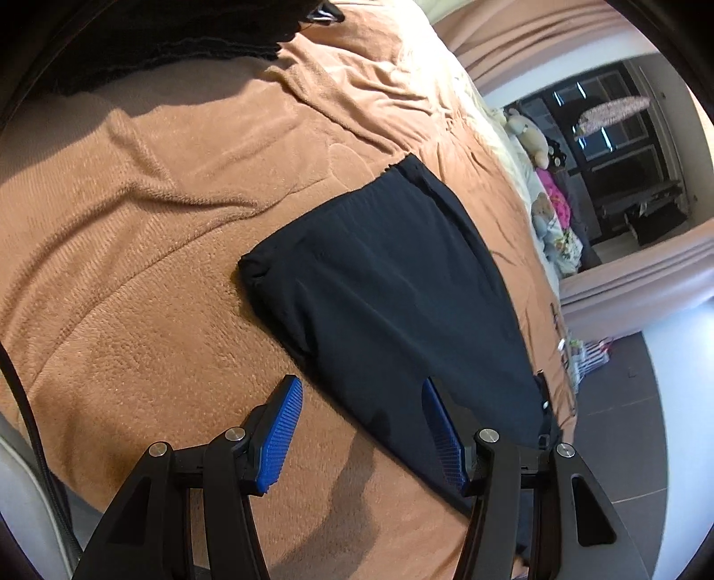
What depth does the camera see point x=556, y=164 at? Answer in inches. About 58.4 inches
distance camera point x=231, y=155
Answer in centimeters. About 12.3 centimeters
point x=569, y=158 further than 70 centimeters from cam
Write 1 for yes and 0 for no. 1
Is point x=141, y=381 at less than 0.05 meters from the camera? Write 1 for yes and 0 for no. 0
